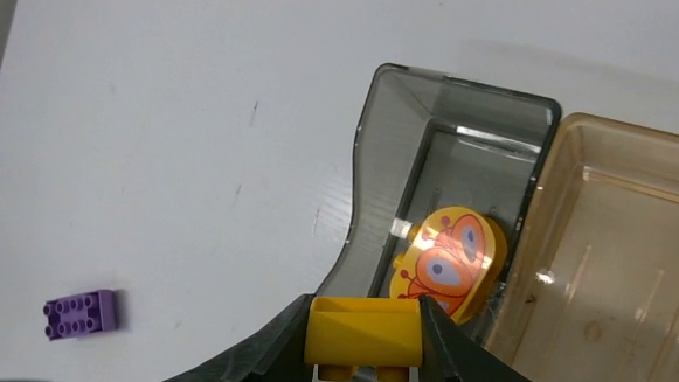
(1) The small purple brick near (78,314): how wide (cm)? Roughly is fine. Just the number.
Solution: 3
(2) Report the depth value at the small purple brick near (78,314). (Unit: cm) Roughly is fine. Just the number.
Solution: 34
